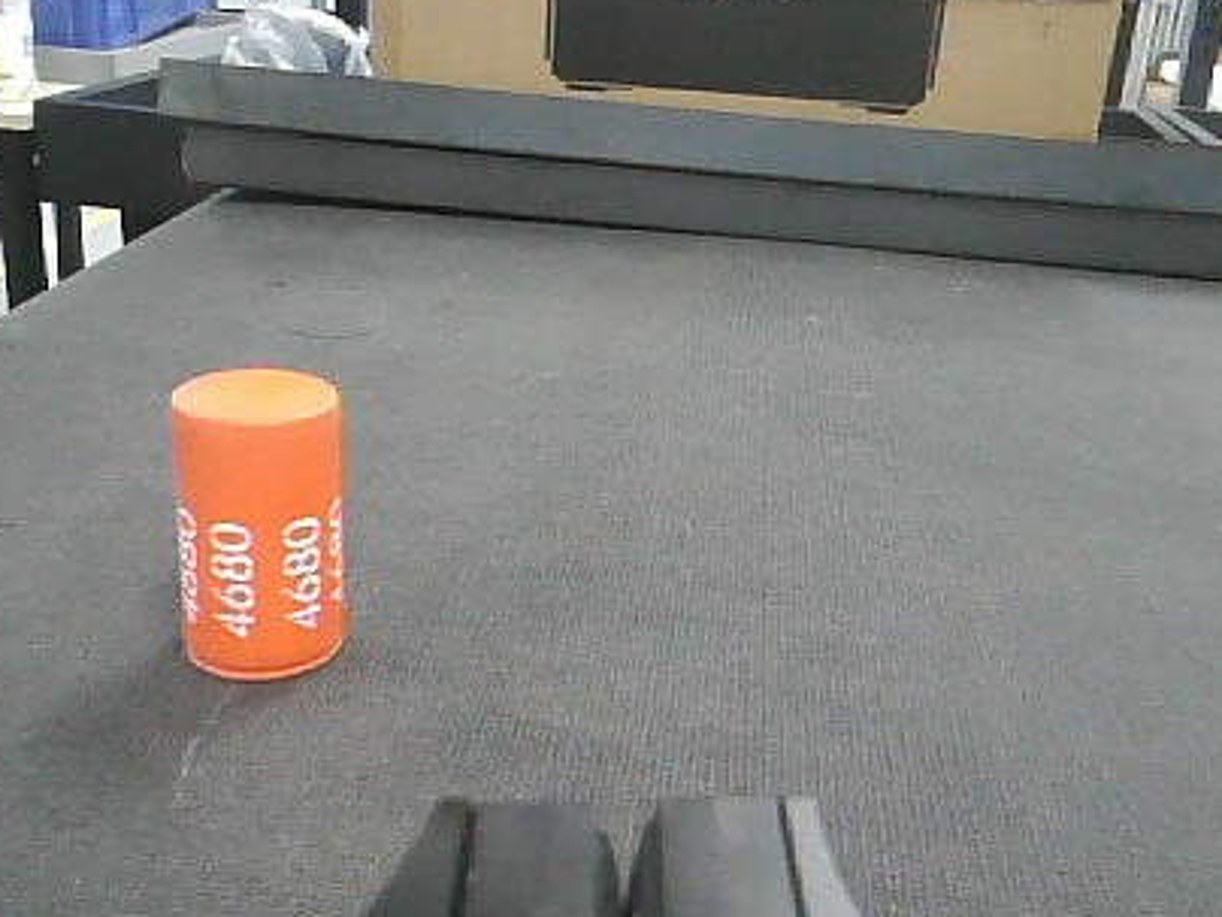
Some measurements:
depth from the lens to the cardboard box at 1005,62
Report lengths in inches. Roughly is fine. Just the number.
36
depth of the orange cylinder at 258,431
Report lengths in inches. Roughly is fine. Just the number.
16
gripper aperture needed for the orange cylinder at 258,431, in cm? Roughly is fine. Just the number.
5
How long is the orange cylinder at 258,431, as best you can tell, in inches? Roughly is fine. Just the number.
3
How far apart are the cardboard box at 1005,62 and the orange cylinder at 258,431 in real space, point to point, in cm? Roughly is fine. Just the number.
67
